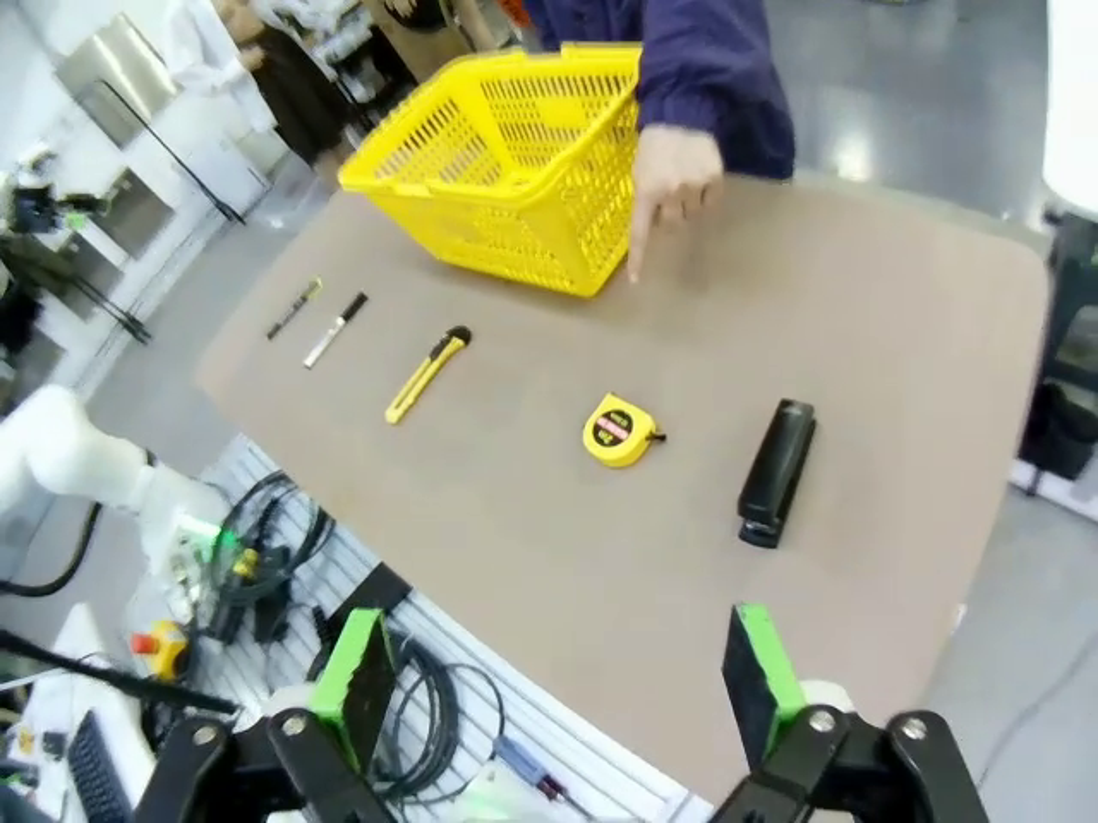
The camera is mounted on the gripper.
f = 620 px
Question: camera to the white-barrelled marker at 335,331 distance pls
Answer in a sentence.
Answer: I'd estimate 86.3 centimetres.

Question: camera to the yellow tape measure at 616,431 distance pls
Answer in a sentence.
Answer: I'd estimate 55.4 centimetres.

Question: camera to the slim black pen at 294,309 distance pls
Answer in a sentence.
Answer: I'd estimate 96.0 centimetres.

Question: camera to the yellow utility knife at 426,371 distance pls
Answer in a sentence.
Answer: I'd estimate 72.0 centimetres.

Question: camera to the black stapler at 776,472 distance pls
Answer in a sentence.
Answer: I'd estimate 44.7 centimetres.

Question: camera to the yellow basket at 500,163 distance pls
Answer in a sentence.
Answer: I'd estimate 85.2 centimetres.

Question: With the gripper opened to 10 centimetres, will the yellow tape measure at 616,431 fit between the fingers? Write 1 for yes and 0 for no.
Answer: 1

